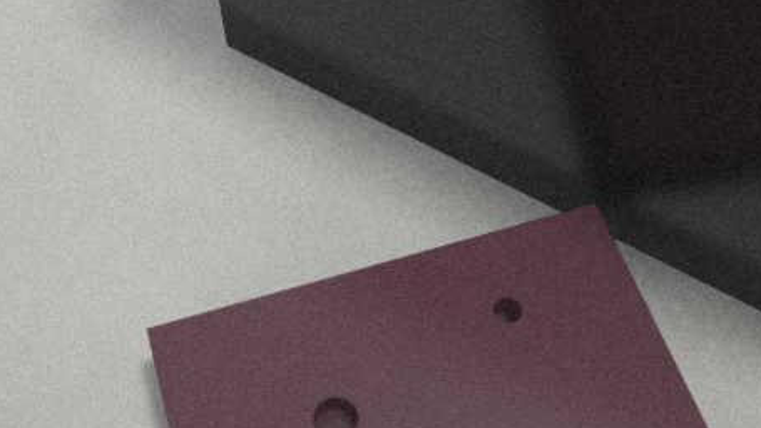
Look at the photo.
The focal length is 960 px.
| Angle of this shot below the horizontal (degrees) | 60 |
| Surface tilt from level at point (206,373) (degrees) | 0 |
